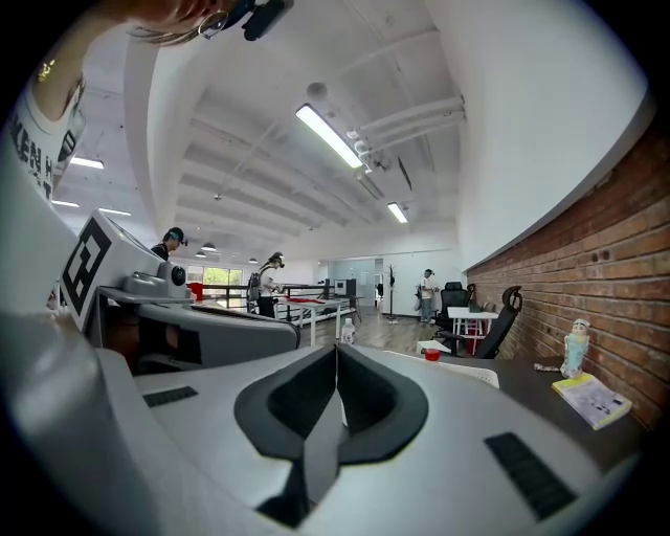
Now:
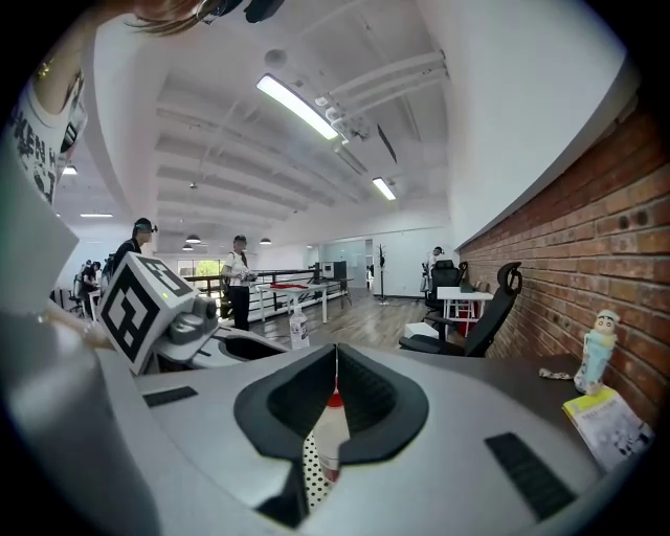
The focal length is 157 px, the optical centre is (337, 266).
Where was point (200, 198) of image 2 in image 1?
[218, 208]
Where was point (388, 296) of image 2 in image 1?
[397, 315]
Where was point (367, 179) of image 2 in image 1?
[383, 204]
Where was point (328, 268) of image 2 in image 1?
[340, 285]
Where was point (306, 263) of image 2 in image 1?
[315, 278]
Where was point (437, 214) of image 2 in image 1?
[445, 237]
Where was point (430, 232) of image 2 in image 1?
[439, 255]
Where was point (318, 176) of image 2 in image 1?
[336, 197]
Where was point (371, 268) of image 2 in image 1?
[379, 287]
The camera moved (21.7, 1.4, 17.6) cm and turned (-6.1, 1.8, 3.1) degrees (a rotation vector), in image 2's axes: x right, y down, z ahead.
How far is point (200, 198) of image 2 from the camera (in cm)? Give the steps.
Match in image 1: (218, 208)
Lens distortion: too large to triangulate
Depth by eye ~ 403.2 cm
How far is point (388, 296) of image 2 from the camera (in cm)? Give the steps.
Match in image 1: (397, 315)
Lens distortion: small
Corrected for the turn = (397, 315) rotated by (6.1, -1.8, -3.1) degrees = (392, 294)
Shift in x = 392 - 388 = 4 px, too small to triangulate
Depth by eye ~ 498.0 cm
